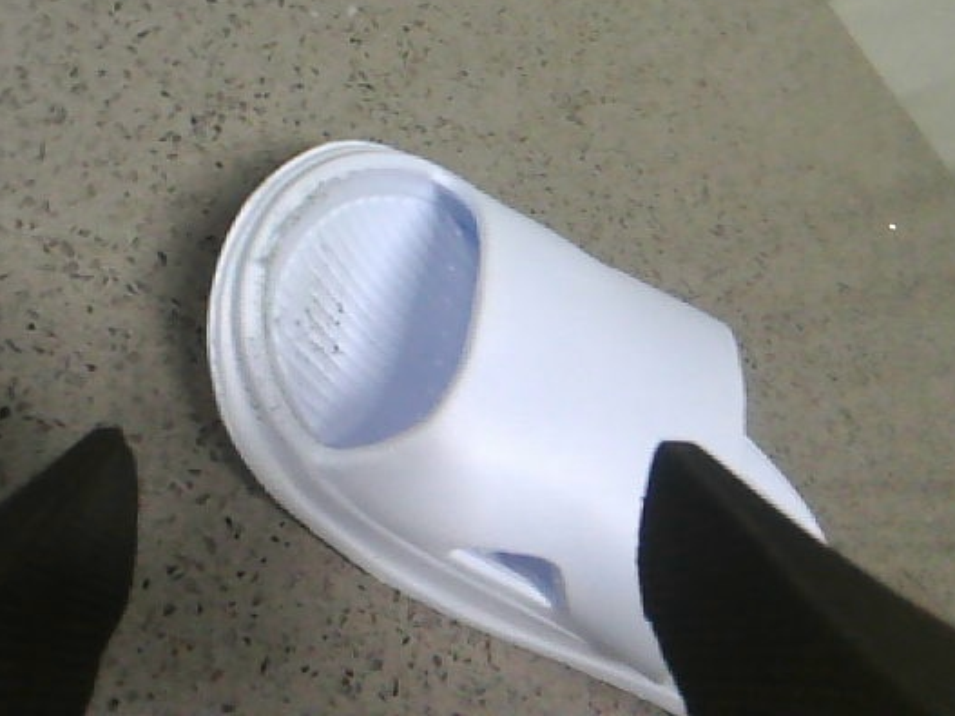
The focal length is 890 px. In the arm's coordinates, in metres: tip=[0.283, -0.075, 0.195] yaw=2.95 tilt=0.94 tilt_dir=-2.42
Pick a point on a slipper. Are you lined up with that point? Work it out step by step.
Slipper: pixel (453, 390)
Going straight down, the gripper lands at: (119, 513)
Offset right in the image ≈ 0.048 m
Offset up in the image ≈ 0.026 m
Image right, in the arm's axes = (cos(yaw), sin(yaw)) = (cos(2.95), sin(2.95)) = (-0.982, 0.190)
Image up, in the arm's axes = (-sin(yaw), cos(yaw)) = (-0.190, -0.982)
Move = offset right × image right + offset up × image up = 0.048 × (-0.982, 0.190) + 0.026 × (-0.190, -0.982) = (-0.052, -0.016) m
Goal = tip + move = (0.283, -0.075) + (-0.052, -0.016) = (0.231, -0.091) m
Distance to move = √((-0.052)² + (-0.016)²) = 0.054 m
Lined up (within 0.02 m)? 0.054 ≥ 0.02, so no
